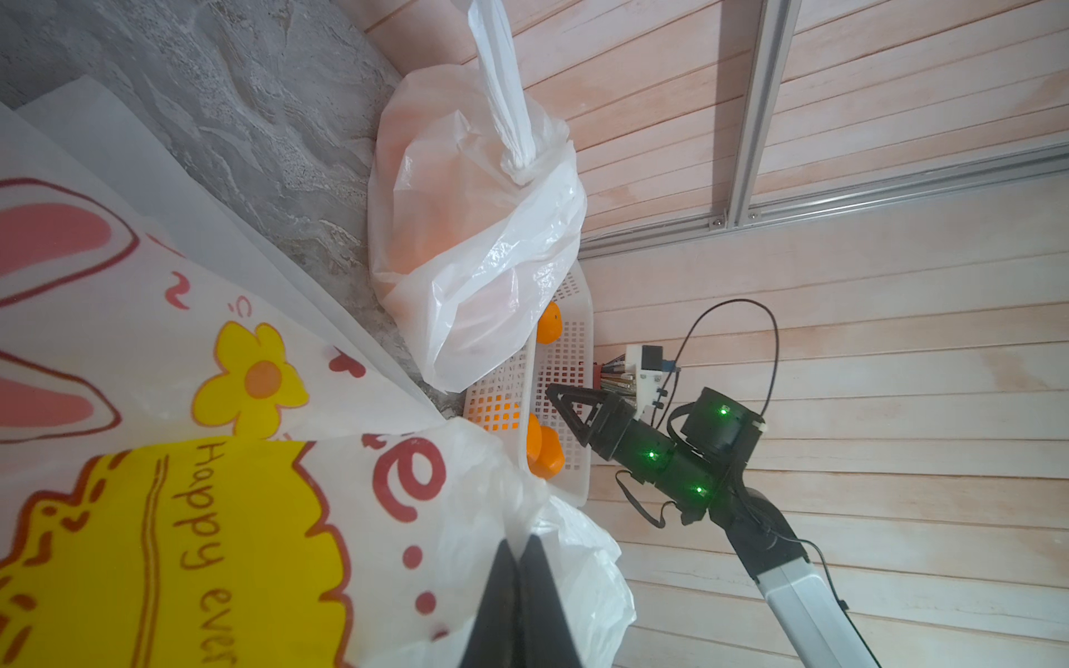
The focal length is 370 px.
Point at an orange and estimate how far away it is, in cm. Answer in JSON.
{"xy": [547, 337], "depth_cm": 61.3}
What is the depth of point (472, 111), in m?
0.291
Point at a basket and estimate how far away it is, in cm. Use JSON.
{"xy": [503, 397], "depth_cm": 40.5}
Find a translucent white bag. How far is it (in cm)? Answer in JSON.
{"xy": [476, 198], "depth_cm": 29.4}
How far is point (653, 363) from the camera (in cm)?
45.3
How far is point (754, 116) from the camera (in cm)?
46.3
